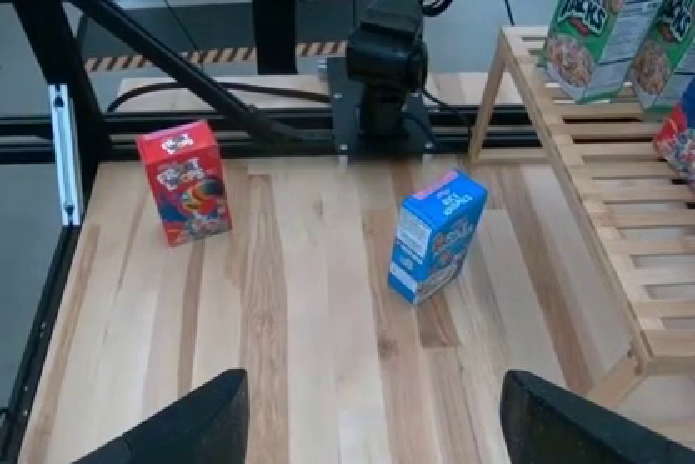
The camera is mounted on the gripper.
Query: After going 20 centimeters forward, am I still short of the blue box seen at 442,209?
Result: yes
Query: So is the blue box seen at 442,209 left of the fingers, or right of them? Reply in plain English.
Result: Right, no doubt.
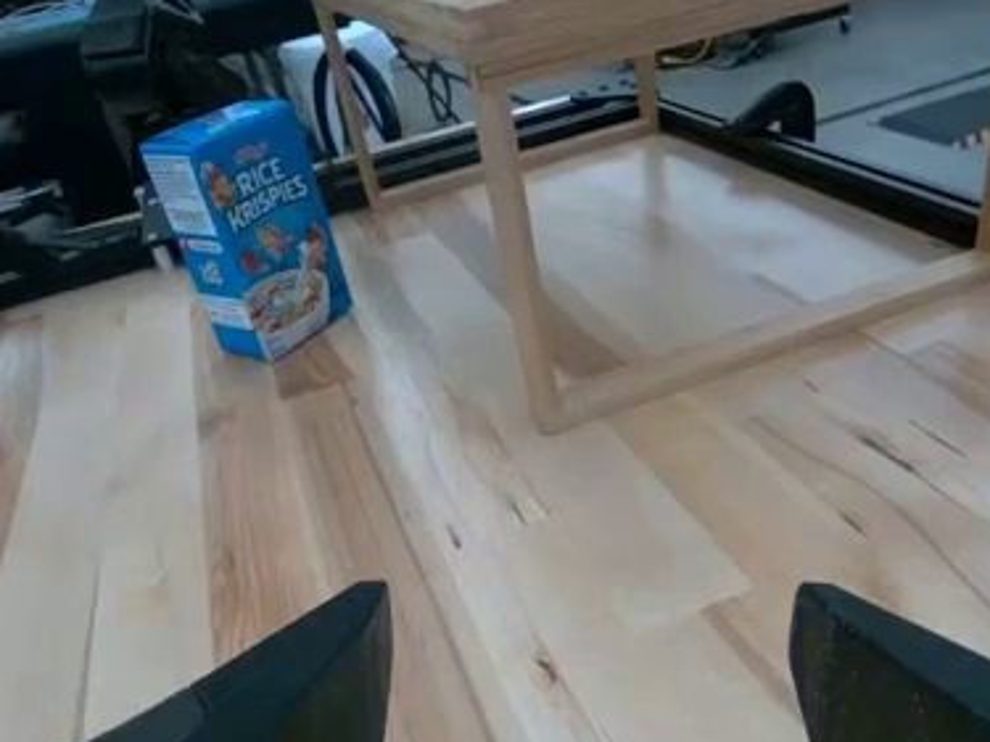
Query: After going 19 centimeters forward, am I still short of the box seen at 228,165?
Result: yes
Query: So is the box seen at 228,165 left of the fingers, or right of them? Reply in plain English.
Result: Left, no doubt.
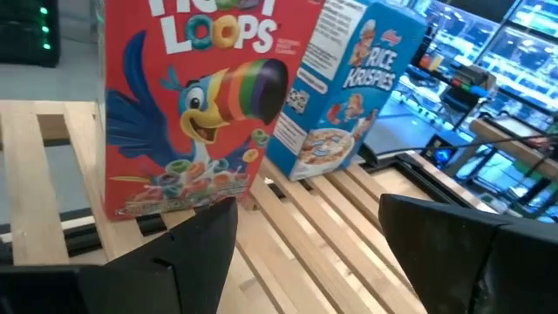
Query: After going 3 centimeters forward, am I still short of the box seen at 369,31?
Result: yes
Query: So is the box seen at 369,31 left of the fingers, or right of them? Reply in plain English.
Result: Right, no doubt.
